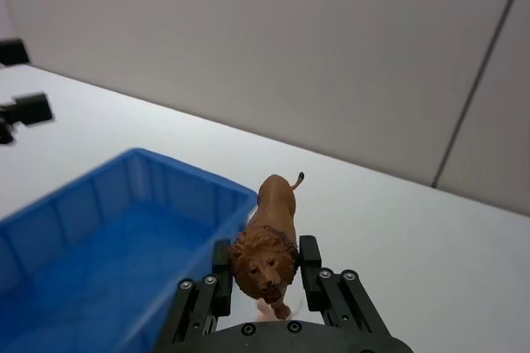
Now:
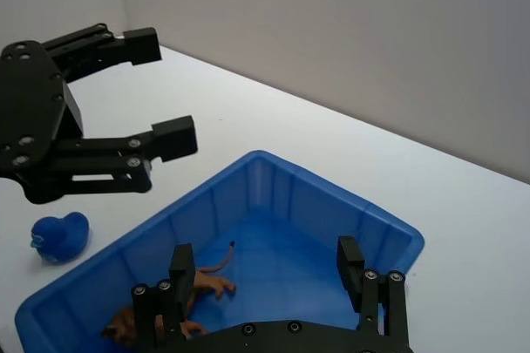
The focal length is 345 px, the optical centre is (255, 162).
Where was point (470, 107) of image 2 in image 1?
[312, 111]
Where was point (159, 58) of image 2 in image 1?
[27, 62]
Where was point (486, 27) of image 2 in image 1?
[310, 49]
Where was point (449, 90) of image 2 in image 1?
[296, 98]
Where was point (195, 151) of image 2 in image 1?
[51, 118]
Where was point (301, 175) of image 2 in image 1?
[170, 164]
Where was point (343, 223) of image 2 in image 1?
[205, 198]
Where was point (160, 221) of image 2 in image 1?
[43, 205]
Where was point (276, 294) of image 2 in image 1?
[153, 260]
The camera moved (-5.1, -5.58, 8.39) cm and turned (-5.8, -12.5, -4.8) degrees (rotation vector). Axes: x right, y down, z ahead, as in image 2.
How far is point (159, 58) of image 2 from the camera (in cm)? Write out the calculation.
Match in image 1: (27, 62)
Lens distortion: small
Corrected for the turn = (27, 62) rotated by (5.8, 12.5, 4.8) degrees = (126, 21)
Disparity in y = 21 − 58 = -37 px
Pixels from centre = 21 − 162 = -141 px
Depth = (focal length × move down − pixels from centre × move ahead) / disparity = (345 × (-5.58) − (-141) × 8.39) / (-37) = (-1925.1 − (-1182.99)) / (-37) = -742.11 / (-37) = 20.1 cm
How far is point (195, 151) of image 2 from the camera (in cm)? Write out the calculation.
Match in image 1: (51, 118)
Lens distortion: small
Corrected for the turn = (51, 118) rotated by (5.8, 12.5, 4.8) degrees = (145, 75)
Disparity in y = 75 − 151 = -76 px
Pixels from centre = 75 − 162 = -87 px
Depth = (focal length × move down − pixels from centre × move ahead) / disparity = (345 × (-5.58) − (-87) × 8.39) / (-76) = (-1925.1 − (-729.93)) / (-76) = -1195.17 / (-76) = 15.7 cm
